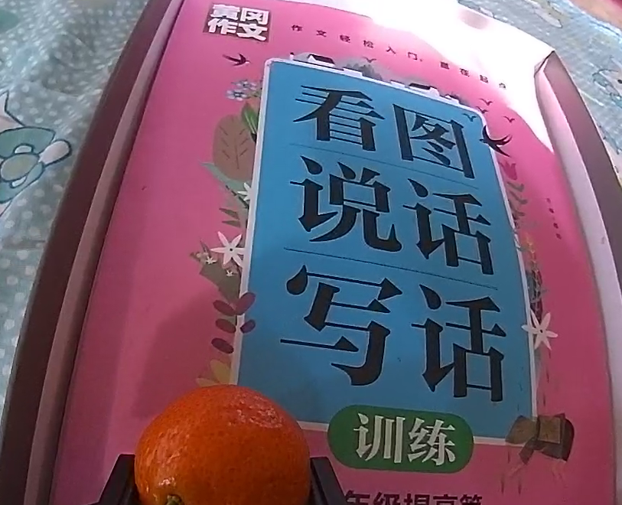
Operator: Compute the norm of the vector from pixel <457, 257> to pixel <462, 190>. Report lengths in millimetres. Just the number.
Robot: 36
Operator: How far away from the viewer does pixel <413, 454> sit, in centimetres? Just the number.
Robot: 13.4
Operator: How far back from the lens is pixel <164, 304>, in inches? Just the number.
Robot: 5.5
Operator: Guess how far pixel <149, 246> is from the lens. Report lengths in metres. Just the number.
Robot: 0.147
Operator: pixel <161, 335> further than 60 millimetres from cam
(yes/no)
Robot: yes
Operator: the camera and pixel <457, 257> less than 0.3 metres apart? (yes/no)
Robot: yes
